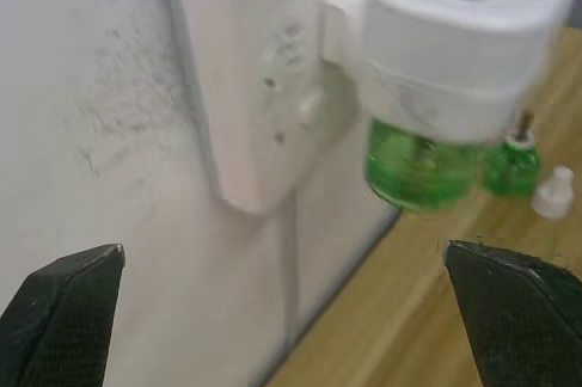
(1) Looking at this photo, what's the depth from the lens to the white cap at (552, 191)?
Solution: Approx. 39.3 centimetres
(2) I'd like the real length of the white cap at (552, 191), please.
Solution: Approx. 4.7 centimetres
